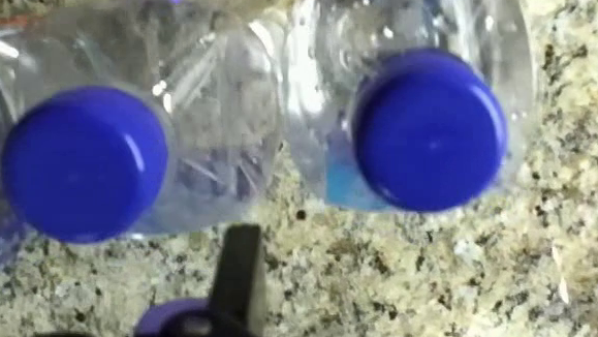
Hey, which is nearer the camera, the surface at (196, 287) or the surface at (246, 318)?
The surface at (246, 318)

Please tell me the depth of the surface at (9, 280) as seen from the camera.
13.9 inches

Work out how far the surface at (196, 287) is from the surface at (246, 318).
9.0 inches

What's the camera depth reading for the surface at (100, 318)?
14.1 inches

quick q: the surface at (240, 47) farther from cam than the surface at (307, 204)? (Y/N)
N

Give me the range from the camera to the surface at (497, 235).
13.2 inches

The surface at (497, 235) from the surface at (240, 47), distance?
7.4 inches

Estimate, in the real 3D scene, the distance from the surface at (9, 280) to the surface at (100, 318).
1.8 inches

